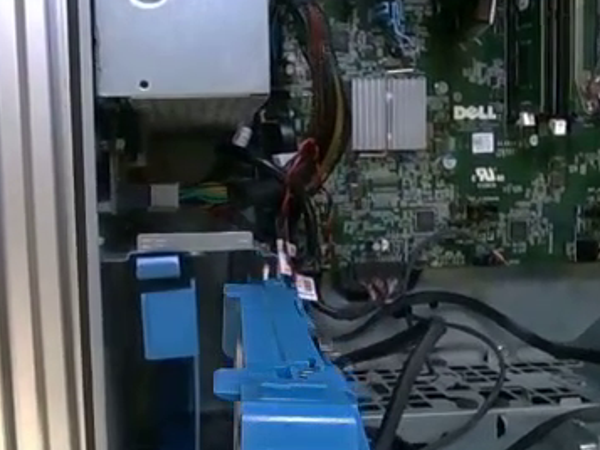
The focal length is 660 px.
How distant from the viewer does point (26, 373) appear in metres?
0.391

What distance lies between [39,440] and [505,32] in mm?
379

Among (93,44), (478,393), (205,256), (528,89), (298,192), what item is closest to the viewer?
(93,44)

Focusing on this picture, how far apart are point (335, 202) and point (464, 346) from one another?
125mm

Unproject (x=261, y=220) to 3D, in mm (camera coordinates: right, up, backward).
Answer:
(-20, 2, -332)

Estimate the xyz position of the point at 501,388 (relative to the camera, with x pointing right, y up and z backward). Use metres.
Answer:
(0.110, -0.091, -0.373)

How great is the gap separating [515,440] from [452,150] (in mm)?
169

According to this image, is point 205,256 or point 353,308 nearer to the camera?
point 205,256

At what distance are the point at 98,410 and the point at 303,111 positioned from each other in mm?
220

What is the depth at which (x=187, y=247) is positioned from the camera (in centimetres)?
24.8

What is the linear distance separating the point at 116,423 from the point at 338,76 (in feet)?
0.620

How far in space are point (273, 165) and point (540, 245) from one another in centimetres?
18.7

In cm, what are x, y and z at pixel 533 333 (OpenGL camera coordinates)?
(14.1, -6.6, -41.6)

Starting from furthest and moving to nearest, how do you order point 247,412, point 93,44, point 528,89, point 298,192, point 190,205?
point 528,89 → point 298,192 → point 190,205 → point 93,44 → point 247,412

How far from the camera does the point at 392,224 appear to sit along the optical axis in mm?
403

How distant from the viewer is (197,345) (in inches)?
9.93

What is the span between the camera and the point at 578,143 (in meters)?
0.419

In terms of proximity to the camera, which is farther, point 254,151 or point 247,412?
point 254,151

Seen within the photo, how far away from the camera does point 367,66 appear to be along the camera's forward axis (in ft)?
1.295

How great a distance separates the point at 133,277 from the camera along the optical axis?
0.808 feet

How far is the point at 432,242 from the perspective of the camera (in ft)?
1.337

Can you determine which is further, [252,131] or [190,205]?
[252,131]

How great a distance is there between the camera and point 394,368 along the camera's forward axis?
41.5 centimetres
